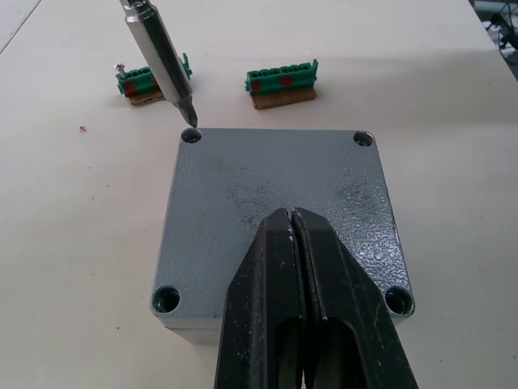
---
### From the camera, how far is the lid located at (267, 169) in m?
0.113 metres

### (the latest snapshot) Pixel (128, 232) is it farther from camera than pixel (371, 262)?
Yes

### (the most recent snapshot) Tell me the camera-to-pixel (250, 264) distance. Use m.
0.072 metres

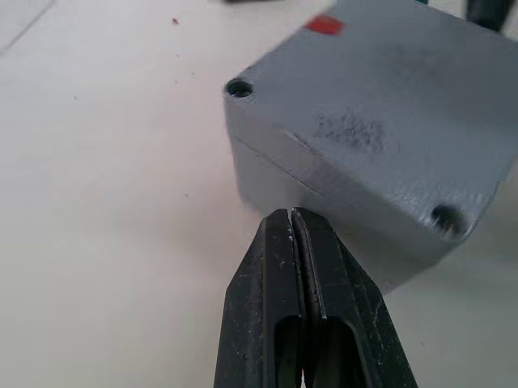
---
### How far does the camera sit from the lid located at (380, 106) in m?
0.087 metres

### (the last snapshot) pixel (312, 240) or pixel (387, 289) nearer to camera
Pixel (312, 240)

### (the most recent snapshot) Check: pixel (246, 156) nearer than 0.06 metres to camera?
No

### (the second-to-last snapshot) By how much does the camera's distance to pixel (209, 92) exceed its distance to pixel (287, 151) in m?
0.084 metres

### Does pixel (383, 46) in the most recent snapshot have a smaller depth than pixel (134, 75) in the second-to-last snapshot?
Yes

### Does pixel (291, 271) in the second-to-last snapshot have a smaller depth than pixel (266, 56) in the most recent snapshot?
Yes

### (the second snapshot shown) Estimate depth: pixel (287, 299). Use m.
0.059 metres

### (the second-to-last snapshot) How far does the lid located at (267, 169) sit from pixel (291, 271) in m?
0.055 metres

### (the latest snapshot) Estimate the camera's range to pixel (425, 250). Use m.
0.072 metres

